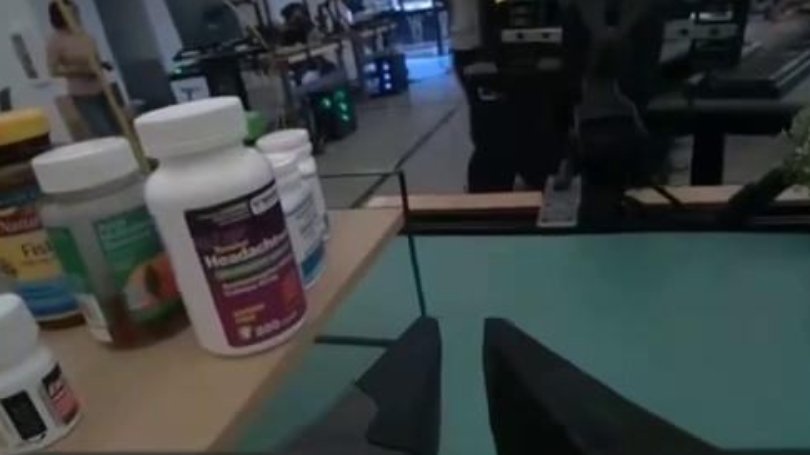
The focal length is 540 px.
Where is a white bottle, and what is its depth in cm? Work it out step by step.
Position in the image: (210, 187)
Opposite edges: (164, 242), (281, 210)
Size in pixels = sqrt((281 - 164)^2 + (242 - 210)^2) = 121 px
True size ≈ 5.8 cm
Distance from the camera = focal length * true size / size in pixels = 540 * 5.8 / 121 = 25.9 cm
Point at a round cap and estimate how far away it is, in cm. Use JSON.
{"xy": [84, 164], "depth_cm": 28.1}
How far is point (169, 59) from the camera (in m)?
4.691
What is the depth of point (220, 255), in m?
0.262
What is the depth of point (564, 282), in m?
0.590
